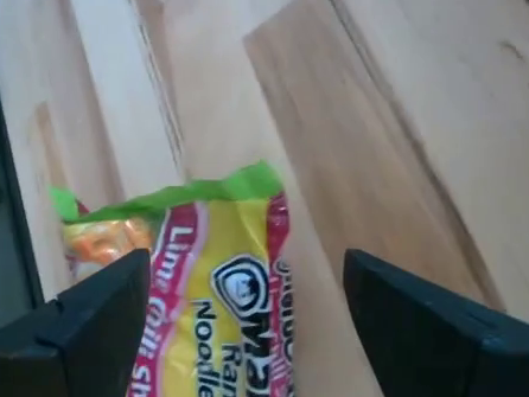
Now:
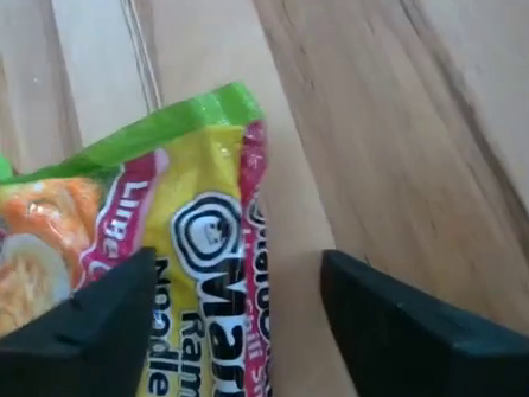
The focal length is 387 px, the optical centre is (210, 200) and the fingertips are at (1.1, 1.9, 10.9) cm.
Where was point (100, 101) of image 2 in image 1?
[132, 141]
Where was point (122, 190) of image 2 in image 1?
[169, 234]
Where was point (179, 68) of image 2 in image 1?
[195, 116]
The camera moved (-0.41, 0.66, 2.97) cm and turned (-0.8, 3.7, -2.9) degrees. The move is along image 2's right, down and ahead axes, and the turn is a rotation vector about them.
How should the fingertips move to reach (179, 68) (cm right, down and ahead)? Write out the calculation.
Match in image 1: (195, 116)
Lens distortion: small
Corrected for the turn = (195, 116) rotated by (0.8, -3.7, 2.9) degrees = (174, 109)
Disparity in y = 109 - 68 = 41 px
Pixels from centre = 109 - 200 = -91 px
Depth = (focal length × move down - pixels from centre × move ahead) / disparity = (387 × 0.66 - (-91) × 2.97) / 41 = (255.42 - (-270.27)) / 41 = 525.69 / 41 = 12.8 cm
Right of the camera = (x - centre x) × depth / focal length = (179 - 210) × 12.8 / 387 = -1.0 cm
Down from the camera = (y - centre y) × depth / focal length = (68 - 200) × 12.8 / 387 = -4.4 cm
Offset = (right, down, depth) - fingertips = (-1.0, -4.4, 12.8) - (1.1, 1.9, 10.9) = (-2.1, -6.3, 1.9) cm
Between the fingers? no
